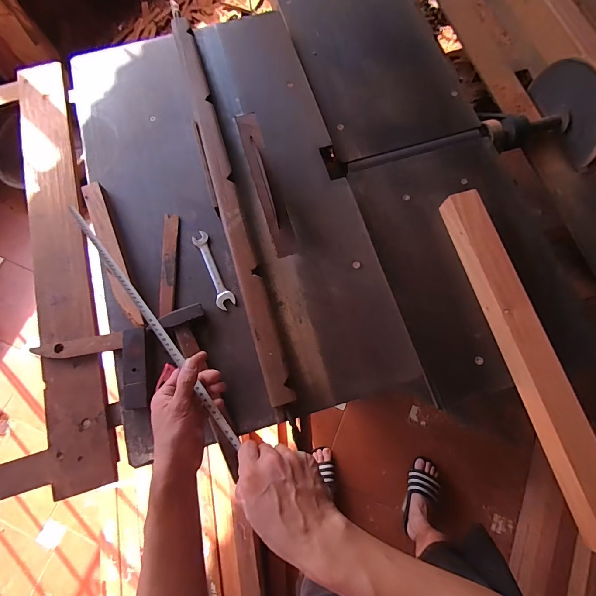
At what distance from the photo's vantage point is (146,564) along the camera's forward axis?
0.351m

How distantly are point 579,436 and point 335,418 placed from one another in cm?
84.6

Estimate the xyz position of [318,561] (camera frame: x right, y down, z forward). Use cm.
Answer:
(1.8, 23.4, 30.2)

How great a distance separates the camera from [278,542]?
31.5 centimetres

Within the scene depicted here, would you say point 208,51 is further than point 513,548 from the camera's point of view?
No

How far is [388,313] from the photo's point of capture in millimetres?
598

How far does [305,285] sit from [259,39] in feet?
1.964

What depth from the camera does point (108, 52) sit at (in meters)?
0.792

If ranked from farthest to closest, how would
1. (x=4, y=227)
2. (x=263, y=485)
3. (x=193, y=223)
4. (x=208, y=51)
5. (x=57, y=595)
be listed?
(x=4, y=227) → (x=57, y=595) → (x=208, y=51) → (x=193, y=223) → (x=263, y=485)

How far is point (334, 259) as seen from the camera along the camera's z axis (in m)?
0.630

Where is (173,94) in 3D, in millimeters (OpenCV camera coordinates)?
(-265, -433, 725)

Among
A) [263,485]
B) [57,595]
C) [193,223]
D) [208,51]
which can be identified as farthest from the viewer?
[57,595]

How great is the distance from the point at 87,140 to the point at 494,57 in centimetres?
97.1

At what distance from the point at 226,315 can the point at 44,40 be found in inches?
73.41

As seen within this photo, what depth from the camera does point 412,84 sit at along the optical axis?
0.757 m

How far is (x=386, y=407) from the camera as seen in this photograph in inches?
51.05

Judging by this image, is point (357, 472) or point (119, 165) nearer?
point (119, 165)

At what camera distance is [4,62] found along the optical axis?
1432mm

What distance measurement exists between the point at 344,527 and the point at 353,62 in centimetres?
89.1

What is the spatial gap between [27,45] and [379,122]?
1.729 m

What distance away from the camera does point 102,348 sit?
0.580m

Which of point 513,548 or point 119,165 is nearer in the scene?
point 119,165

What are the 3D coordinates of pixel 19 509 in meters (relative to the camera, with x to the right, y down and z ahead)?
(-0.956, 0.725, 1.166)
